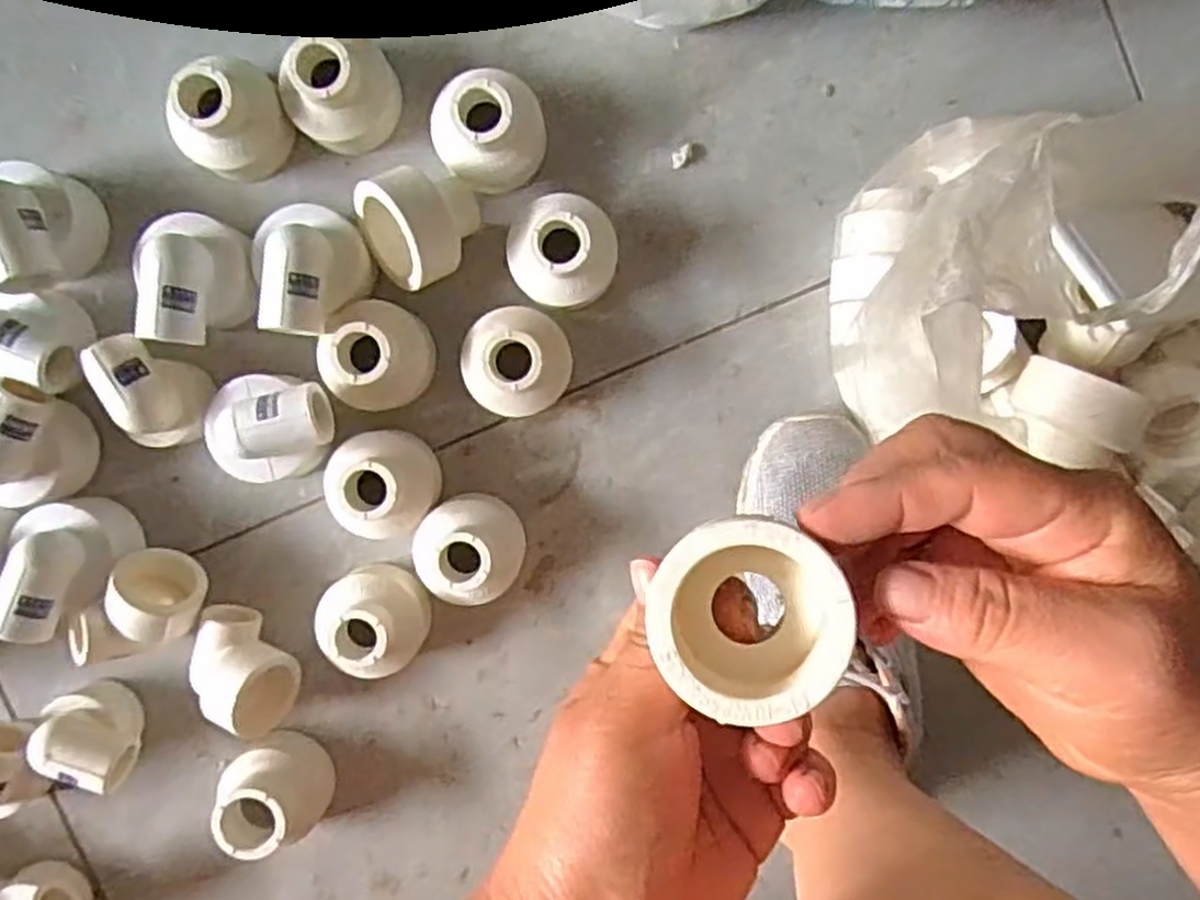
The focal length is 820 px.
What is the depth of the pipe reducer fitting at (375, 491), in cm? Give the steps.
Opposite edges: (323, 483), (443, 483)
True size ≈ 7.0 cm
Apparent size = 443 - 323 = 120 px
Depth = focal length × true size / apparent size = 820 × 7.0 / 120 = 47.8 cm
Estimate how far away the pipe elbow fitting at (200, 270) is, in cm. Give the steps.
Opposite edges: (191, 211), (191, 345)
True size ≈ 7.6 cm
Apparent size = 345 - 211 = 134 px
Depth = focal length × true size / apparent size = 820 × 7.6 / 134 = 46.5 cm
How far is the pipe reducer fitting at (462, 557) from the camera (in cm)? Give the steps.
Opposite edges: (411, 549), (526, 549)
True size ≈ 6.7 cm
Apparent size = 526 - 411 = 115 px
Depth = focal length × true size / apparent size = 820 × 6.7 / 115 = 47.8 cm
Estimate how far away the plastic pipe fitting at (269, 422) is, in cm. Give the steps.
Opposite edges: (203, 429), (335, 429)
True size ≈ 7.6 cm
Apparent size = 335 - 203 = 132 px
Depth = focal length × true size / apparent size = 820 × 7.6 / 132 = 47.2 cm
